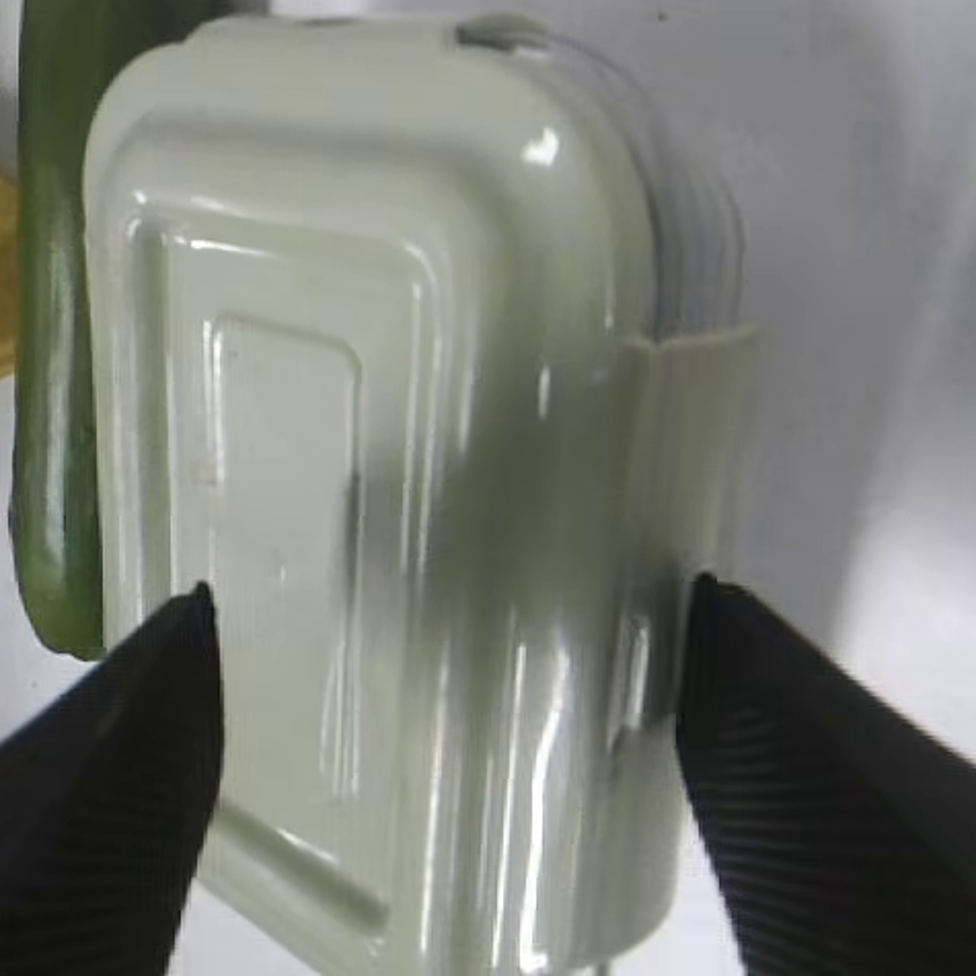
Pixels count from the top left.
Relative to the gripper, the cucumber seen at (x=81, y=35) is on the left.
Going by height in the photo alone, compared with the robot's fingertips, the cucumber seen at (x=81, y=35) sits higher.
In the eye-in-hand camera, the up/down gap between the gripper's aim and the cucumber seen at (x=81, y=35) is 64 millimeters up.
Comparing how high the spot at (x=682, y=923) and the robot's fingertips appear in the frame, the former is lower.
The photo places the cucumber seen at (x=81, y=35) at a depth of 186 millimeters.
